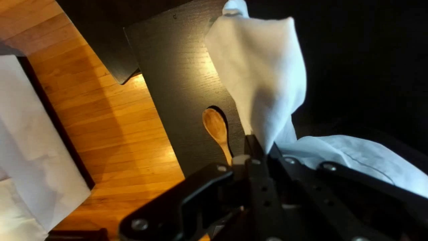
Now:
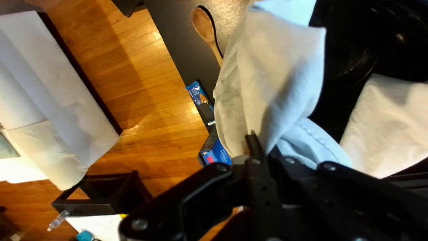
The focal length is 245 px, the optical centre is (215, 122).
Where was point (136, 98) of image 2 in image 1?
[116, 152]
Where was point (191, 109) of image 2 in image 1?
[175, 168]
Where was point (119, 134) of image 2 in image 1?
[91, 189]
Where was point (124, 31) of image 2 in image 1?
[112, 85]
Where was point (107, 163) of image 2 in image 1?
[72, 219]
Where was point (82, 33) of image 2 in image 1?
[64, 81]
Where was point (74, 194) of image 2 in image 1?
out of view
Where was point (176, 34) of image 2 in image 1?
[182, 129]
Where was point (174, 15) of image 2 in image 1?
[182, 110]
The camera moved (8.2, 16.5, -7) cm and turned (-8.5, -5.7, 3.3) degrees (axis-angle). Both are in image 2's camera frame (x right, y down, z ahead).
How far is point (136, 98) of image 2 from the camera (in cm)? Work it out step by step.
Same point in image 1: (116, 152)
Lens distortion: small
With the camera's turn undone = (116, 152) rotated by (8.5, 5.7, -3.3) degrees = (145, 120)
Parallax in y = 120 - 98 = 22 px
Pixels from centre = 120 - 122 = -2 px
Depth = (focal length × move down - pixels from centre × move ahead) / parallax = (245 × 16.5 - (-2) × (-7)) / 22 = (4042.5 - 14) / 22 = 4028.5 / 22 = 183.1 cm
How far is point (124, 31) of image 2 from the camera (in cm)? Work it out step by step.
Same point in image 1: (112, 85)
Lens distortion: small
With the camera's turn undone = (112, 85) rotated by (8.5, 5.7, -3.3) degrees = (134, 54)
Parallax in y = 54 - 31 = 23 px
Pixels from centre = 54 - 122 = -68 px
Depth = (focal length × move down - pixels from centre × move ahead) / parallax = (245 × 16.5 - (-68) × (-7)) / 23 = (4042.5 - 476) / 23 = 3566.5 / 23 = 155.1 cm
